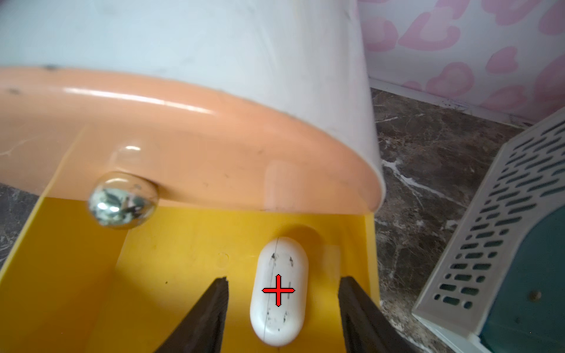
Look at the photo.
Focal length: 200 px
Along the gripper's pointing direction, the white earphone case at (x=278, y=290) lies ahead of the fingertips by 2.9cm.
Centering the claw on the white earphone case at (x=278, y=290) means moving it 0.2cm to the left and 4.1cm down.
